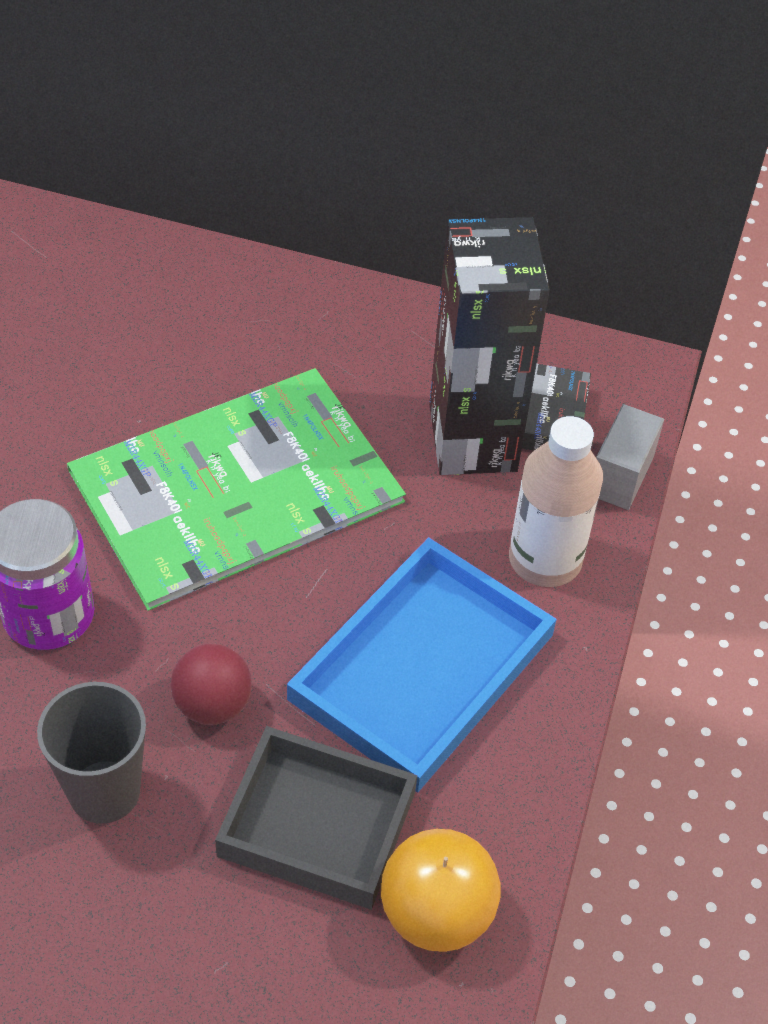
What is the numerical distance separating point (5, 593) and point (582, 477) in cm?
41.2

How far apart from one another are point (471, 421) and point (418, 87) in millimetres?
399

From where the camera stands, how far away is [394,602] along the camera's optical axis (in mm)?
1190

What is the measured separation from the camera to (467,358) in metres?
1.164

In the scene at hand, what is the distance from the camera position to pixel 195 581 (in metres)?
1.185

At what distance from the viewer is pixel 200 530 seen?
1.214m

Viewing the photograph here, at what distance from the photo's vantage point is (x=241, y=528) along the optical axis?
1.217m

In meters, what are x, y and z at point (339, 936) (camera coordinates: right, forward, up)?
(-0.029, 1.031, -0.276)

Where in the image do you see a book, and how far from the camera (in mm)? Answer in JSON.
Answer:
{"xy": [233, 487], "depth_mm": 1241}

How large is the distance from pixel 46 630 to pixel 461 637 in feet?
0.989

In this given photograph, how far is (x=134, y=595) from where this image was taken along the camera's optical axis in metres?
1.187

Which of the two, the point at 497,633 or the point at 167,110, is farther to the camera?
the point at 167,110

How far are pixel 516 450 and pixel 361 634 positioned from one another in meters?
0.202

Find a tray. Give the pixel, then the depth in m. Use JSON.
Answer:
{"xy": [316, 817], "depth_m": 1.079}

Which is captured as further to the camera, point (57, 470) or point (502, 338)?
point (57, 470)

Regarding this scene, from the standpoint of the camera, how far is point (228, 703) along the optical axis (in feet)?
3.571

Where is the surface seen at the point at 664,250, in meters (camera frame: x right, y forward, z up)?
(0.269, 1.516, 0.250)

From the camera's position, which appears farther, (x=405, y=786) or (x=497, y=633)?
(x=497, y=633)

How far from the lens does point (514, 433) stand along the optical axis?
123.7cm
